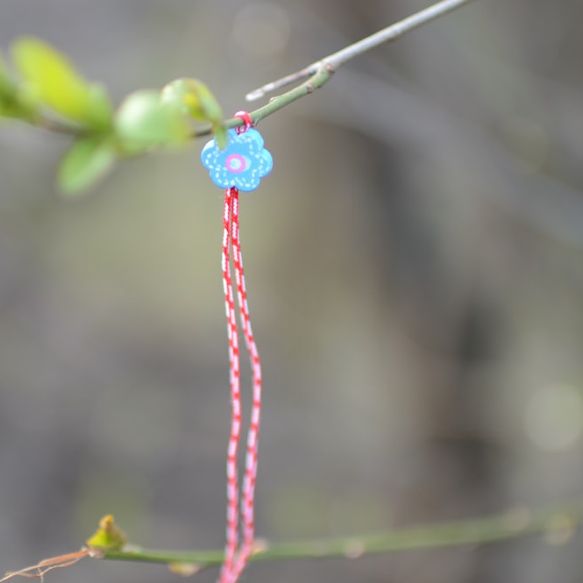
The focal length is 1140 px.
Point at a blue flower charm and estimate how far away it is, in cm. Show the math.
Location: (238, 160)
Opposite edges: (202, 163), (270, 156)
Apparent size = √((270 - 202)² + (163 - 156)²) = 68 px
Physical size ≈ 2.0 cm
Distance from the camera = focal length × physical size / apparent size = 1140 × 2.0 / 68 = 33.5 cm
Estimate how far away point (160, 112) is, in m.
0.271
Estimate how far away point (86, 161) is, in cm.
28.7
